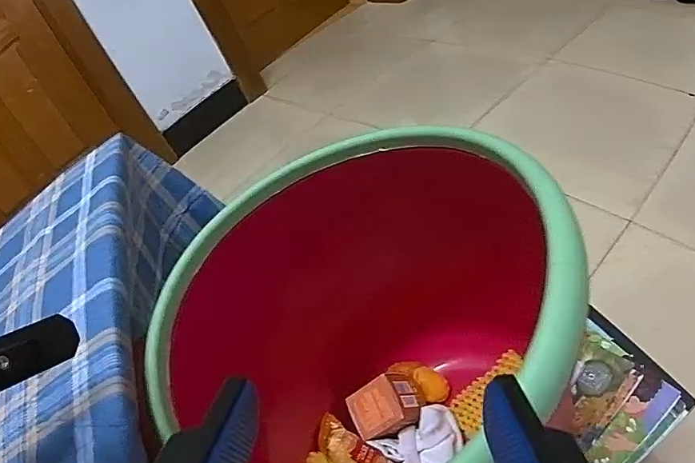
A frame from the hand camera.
Is the small orange box more than 20 cm wide, edge to edge?
=> No.
Tell me how far into the scene the small orange box sits, measured from the camera. Tell me briefly.
=> Relative to the camera, the small orange box sits at a depth of 40.5 cm.
